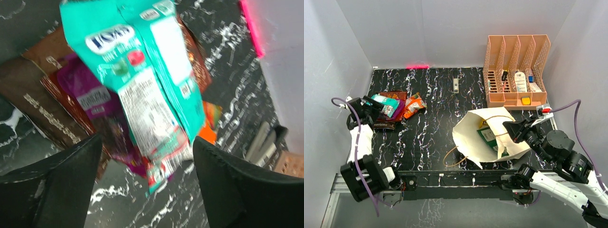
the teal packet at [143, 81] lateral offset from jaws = Left by 0.3 cm.
